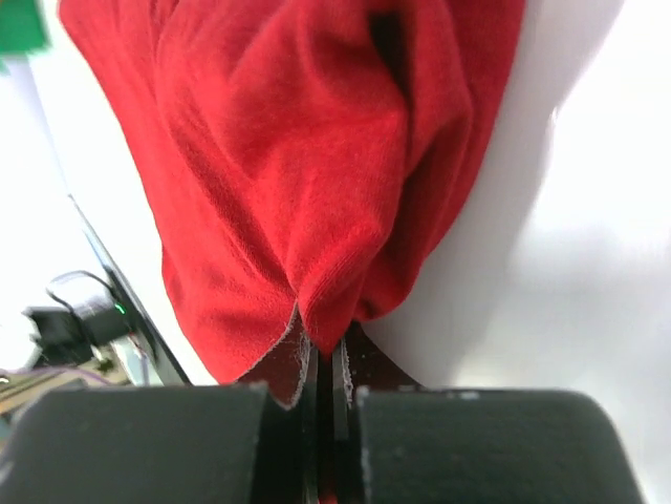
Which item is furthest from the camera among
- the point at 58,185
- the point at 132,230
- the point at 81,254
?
the point at 81,254

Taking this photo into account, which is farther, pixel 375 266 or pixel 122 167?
pixel 122 167

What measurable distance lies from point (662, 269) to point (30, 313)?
2.300ft

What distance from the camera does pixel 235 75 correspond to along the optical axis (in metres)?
0.116

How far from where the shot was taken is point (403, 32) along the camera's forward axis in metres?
0.092

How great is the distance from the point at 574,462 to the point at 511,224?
3.31 inches

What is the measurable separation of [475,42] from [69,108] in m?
0.554

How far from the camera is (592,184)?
88 millimetres

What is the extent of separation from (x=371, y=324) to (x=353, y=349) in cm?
7.2

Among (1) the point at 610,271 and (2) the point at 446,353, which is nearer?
(1) the point at 610,271

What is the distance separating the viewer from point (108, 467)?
0.100 ft

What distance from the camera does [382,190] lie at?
9.9cm

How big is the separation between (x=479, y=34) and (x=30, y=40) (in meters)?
0.551

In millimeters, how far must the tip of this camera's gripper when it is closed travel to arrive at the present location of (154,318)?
465

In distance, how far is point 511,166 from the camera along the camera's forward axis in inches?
3.97

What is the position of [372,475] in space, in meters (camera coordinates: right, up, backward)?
(0.003, -0.017, -0.031)

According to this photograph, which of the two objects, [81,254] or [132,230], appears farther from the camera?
[81,254]

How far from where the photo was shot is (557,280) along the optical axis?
10.2 centimetres

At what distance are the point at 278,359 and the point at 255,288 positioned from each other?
77mm

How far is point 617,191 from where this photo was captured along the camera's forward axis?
8.5 cm

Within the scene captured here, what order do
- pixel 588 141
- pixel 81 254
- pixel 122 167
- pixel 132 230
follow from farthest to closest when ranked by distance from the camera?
pixel 81 254
pixel 132 230
pixel 122 167
pixel 588 141

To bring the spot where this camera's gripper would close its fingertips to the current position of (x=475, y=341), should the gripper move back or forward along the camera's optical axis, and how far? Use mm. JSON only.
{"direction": "back", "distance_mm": 20}

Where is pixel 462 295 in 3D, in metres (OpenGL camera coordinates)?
(0.040, -0.013, -0.127)

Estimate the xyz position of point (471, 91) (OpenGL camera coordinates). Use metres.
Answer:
(0.032, 0.037, -0.095)

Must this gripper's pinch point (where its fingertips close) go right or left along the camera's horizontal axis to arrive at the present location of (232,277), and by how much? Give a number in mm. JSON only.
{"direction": "left", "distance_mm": 42}

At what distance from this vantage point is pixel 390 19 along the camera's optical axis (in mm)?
94

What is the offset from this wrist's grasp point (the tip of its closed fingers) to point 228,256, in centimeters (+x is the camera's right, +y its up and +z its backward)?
(-4.3, 1.9, -2.6)
